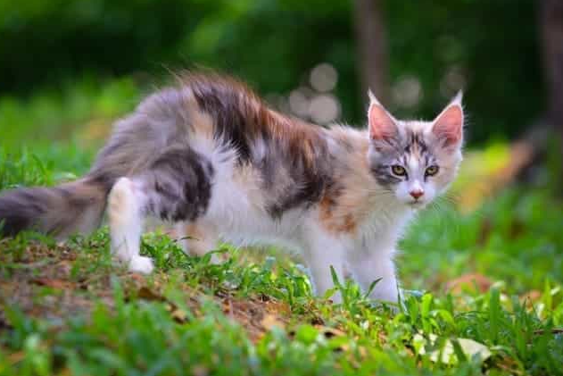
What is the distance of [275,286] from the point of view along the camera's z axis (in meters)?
4.13

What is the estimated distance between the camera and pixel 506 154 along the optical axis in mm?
9508

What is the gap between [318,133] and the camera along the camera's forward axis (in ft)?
15.4

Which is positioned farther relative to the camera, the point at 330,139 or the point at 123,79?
the point at 123,79

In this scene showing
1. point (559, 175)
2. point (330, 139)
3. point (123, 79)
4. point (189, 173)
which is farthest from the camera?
point (123, 79)

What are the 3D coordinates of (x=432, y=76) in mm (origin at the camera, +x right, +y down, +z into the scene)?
(1781, -1317, 10451)

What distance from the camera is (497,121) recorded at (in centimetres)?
1081

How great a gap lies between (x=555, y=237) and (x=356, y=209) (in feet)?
11.9

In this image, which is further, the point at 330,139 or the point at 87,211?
the point at 330,139

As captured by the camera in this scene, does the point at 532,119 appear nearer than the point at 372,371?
No

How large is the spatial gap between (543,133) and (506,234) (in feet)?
7.64

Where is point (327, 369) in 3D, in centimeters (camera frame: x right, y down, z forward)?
(16, 63, 307)

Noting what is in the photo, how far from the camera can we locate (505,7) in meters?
10.7

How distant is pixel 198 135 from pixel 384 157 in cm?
100

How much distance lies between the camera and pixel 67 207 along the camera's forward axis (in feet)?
11.9

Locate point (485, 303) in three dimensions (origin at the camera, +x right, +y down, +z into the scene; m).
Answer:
(1.14, 0.64, 4.91)

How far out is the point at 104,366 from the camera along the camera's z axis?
2756mm

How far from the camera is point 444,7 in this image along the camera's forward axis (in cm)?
1061

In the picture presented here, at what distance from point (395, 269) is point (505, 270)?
5.18ft

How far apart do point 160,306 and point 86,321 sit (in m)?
0.28

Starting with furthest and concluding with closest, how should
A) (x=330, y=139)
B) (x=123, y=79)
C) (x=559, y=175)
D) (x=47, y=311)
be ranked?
(x=123, y=79), (x=559, y=175), (x=330, y=139), (x=47, y=311)

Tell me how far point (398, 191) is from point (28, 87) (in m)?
8.53

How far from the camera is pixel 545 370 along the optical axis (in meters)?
3.75
